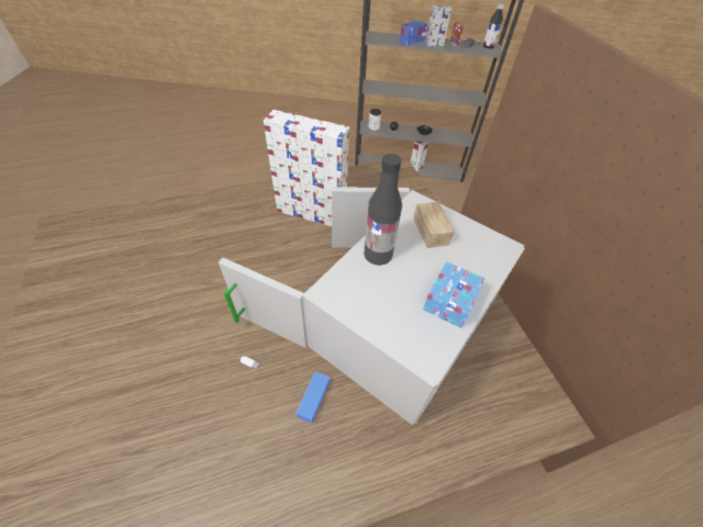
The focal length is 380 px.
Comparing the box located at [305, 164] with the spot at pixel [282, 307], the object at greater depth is the box located at [305, 164].
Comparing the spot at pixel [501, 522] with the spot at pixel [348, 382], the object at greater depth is the spot at pixel [501, 522].
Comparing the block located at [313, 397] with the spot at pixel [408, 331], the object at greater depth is the block located at [313, 397].
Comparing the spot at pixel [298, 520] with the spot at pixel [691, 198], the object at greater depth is the spot at pixel [691, 198].
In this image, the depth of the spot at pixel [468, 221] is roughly 33in.
